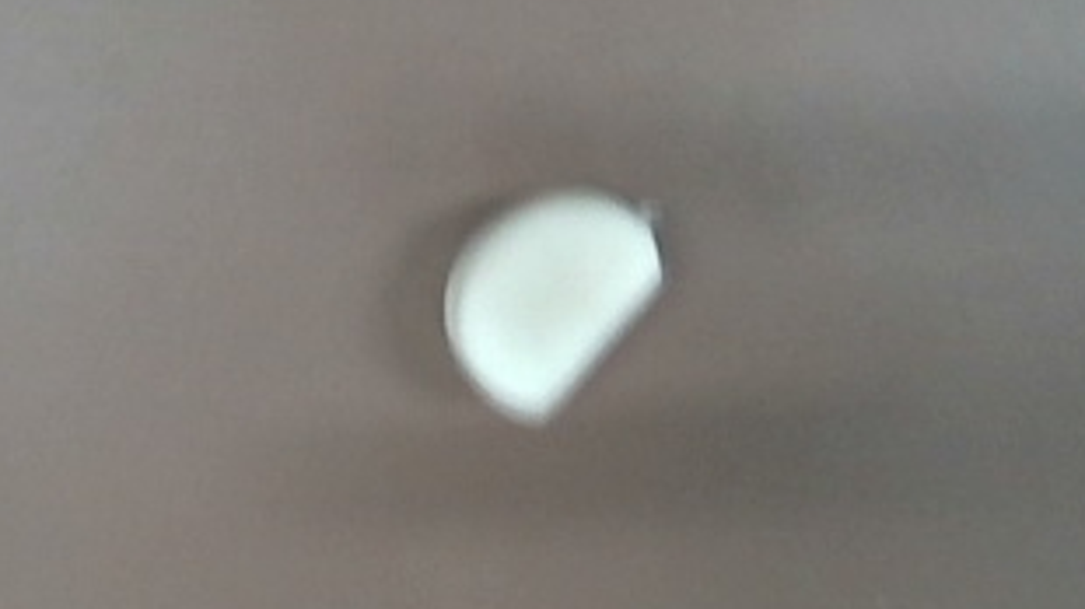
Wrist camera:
For a 0.03 metres opening, is the small cream-white rounded bun narrow enough?
no

Depth estimate for the small cream-white rounded bun, please. Measure in m. Number only.
0.37

